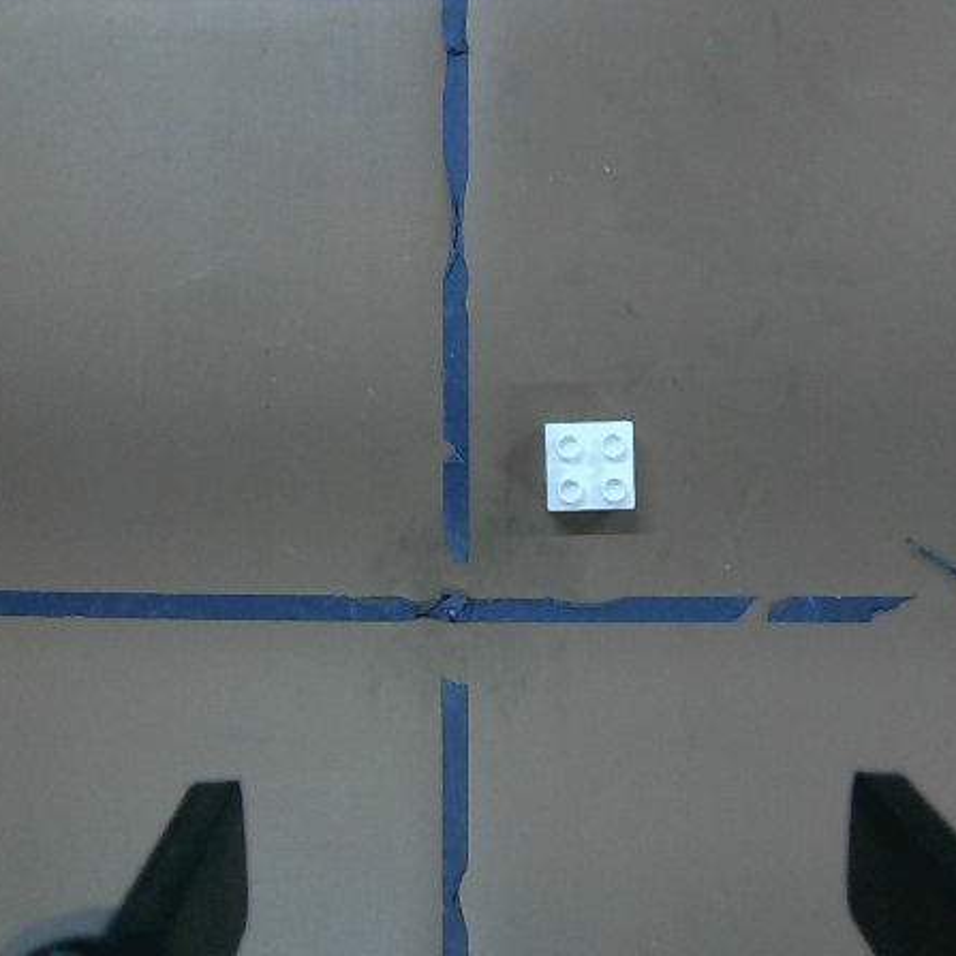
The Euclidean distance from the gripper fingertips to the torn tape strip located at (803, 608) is 0.25 m.
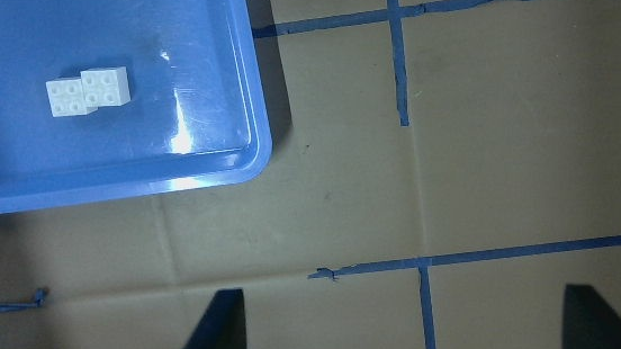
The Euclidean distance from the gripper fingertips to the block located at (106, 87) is 0.39 m.
